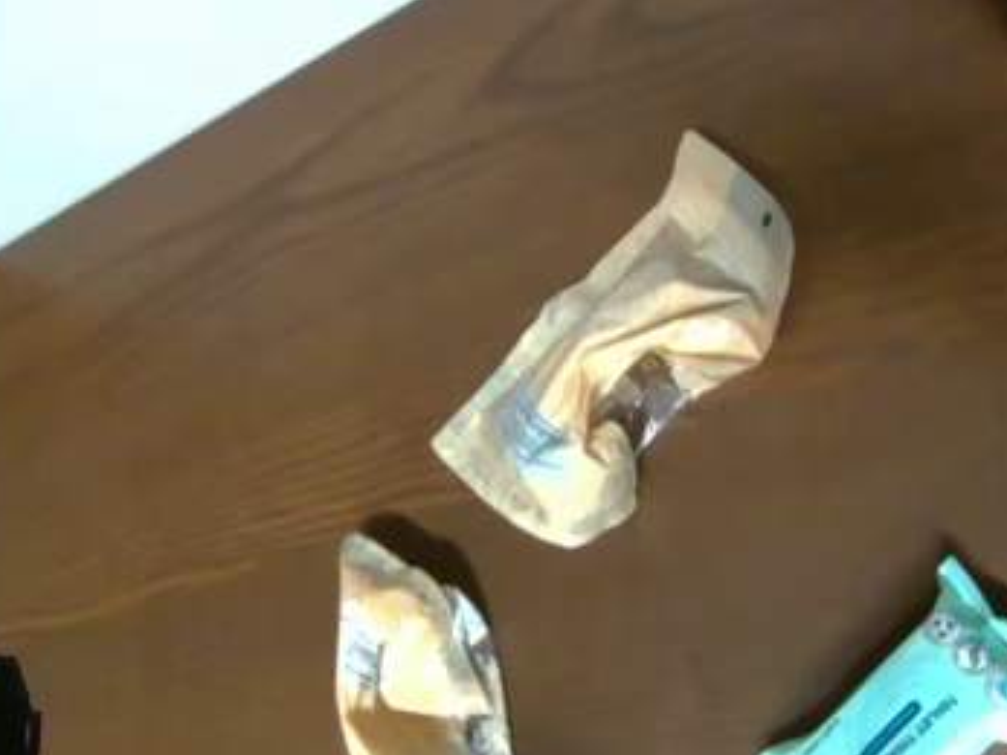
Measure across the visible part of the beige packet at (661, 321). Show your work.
Actual size: about 20.5 cm
Edge pixels: (504, 512), (768, 192)
Apparent size = sqrt((768 - 504)^2 + (512 - 192)^2) = 415 px
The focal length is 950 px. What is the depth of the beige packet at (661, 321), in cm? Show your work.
Depth = focal length * actual size / apparent size = 950 * 20.5 / 415 = 46.9 cm
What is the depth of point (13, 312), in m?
0.810
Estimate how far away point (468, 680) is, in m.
0.490
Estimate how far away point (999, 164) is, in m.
0.434
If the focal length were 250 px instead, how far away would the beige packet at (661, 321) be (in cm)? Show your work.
Depth = focal length * actual size / apparent size = 250 * 20.5 / 415 = 12.3 cm
